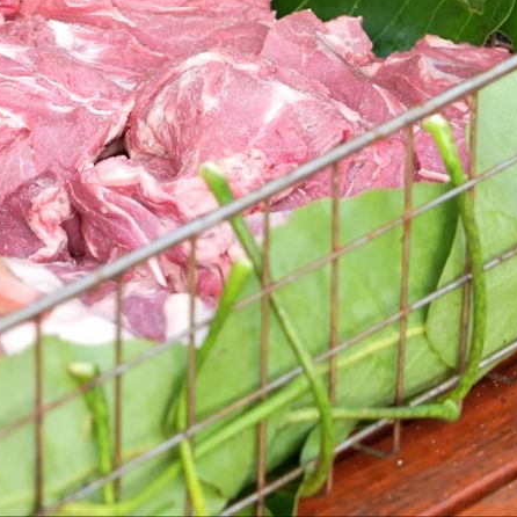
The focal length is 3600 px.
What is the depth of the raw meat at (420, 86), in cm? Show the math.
Edge pixels: (433, 36), (433, 179)
Real size ≈ 9.0 cm
Size in the image = 179 - 36 = 143 px
Depth = focal length × real size / size in the image = 3600 × 9.0 / 143 = 226.6 cm
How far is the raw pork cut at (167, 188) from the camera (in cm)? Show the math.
Edge pixels: (274, 64), (94, 263)
Real size ≈ 15.8 cm
Size in the image = √((274 - 94)² + (263 - 64)²) = 268 px
Depth = focal length × real size / size in the image = 3600 × 15.8 / 268 = 212.2 cm
